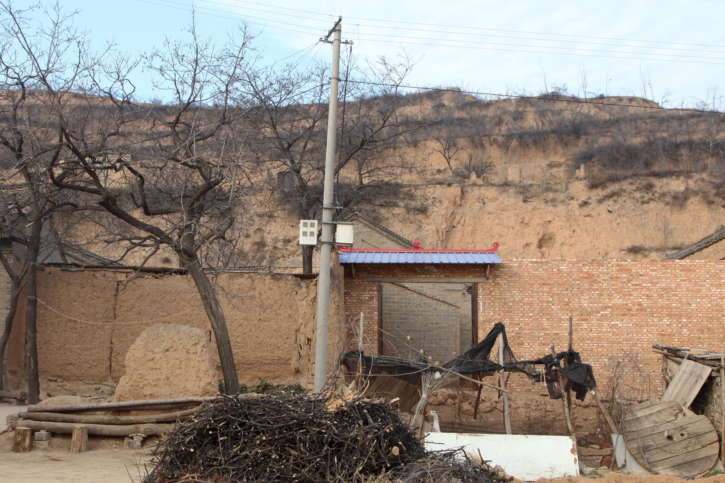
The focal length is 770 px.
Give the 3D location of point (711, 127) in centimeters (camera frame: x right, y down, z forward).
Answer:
(1715, -565, 3912)

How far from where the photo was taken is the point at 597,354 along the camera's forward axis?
17.4 meters

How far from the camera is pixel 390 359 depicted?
13.0m

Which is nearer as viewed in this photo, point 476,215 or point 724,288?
point 724,288

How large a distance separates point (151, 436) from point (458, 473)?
587 cm

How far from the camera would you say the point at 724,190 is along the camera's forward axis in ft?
115

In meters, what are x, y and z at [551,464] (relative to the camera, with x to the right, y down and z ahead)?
(2.69, 3.19, 11.30)

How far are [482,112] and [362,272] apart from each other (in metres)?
28.2

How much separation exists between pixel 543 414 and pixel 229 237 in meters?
8.37

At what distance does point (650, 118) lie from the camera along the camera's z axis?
4181 centimetres

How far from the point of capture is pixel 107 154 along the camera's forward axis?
12833 millimetres

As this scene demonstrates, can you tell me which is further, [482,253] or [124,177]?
[482,253]

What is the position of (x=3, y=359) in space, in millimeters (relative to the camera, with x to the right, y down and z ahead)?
(-7799, 2576, 16479)

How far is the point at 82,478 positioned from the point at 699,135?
1425 inches

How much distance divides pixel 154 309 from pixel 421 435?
29.8 feet

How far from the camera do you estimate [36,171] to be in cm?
1324

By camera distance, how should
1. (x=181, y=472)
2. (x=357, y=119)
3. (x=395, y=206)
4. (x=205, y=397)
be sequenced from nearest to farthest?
1. (x=181, y=472)
2. (x=205, y=397)
3. (x=357, y=119)
4. (x=395, y=206)

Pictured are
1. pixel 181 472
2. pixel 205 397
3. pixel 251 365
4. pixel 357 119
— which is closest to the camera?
pixel 181 472

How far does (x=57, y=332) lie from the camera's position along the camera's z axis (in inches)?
666

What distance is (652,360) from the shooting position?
675 inches

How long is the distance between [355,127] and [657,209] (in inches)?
671

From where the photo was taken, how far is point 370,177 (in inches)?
1465

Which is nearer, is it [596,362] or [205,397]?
[205,397]
